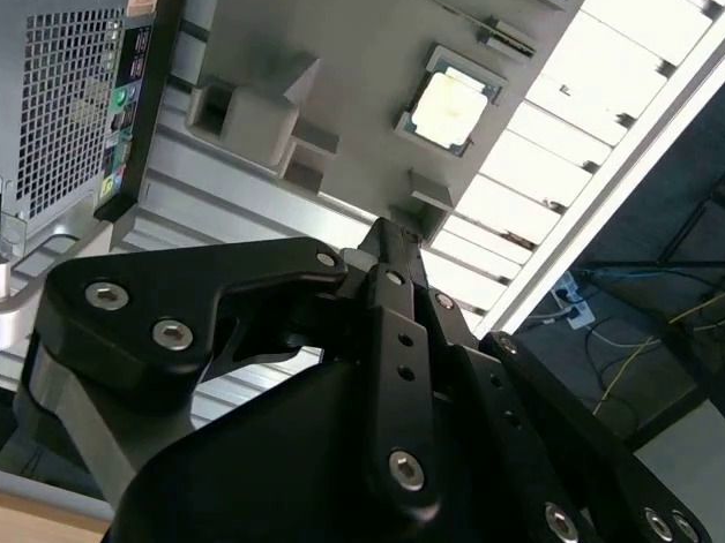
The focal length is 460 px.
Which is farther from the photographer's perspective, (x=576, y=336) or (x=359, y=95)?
(x=576, y=336)

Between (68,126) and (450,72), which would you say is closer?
(68,126)

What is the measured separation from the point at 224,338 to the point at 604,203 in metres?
0.36

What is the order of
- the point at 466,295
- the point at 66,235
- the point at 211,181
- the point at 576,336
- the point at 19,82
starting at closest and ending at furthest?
the point at 19,82, the point at 66,235, the point at 211,181, the point at 466,295, the point at 576,336

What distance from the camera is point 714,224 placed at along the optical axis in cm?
122.7

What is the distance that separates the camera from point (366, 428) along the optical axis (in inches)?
2.67

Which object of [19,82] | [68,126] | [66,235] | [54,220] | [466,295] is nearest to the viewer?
[19,82]

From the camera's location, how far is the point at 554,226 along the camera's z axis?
15.08 inches

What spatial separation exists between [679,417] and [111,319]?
6.653ft

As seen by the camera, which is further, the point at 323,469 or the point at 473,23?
the point at 473,23

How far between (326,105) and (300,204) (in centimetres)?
8.5

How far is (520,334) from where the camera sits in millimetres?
1468

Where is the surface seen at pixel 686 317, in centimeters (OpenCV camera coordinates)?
(99.9, 14.2, 140.0)

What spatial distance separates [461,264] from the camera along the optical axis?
40.7 cm

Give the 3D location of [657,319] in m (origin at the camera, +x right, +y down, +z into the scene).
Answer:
(0.904, 0.148, 1.392)

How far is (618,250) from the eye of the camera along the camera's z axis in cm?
128.3

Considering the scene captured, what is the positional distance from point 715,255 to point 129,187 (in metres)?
1.49

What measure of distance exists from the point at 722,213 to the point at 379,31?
1.31 metres

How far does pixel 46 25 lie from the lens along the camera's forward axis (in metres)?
0.20

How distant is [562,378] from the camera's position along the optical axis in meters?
1.57

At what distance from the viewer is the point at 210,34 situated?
30.7cm

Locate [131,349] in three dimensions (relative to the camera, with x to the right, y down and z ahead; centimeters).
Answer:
(-3.3, 1.1, 6.5)

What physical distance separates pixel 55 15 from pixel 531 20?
10.59 inches
